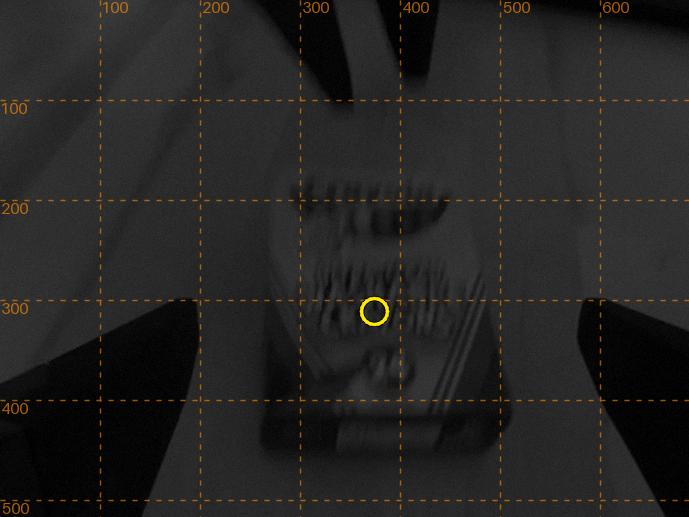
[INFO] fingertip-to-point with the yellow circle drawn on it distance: 2.0 inches
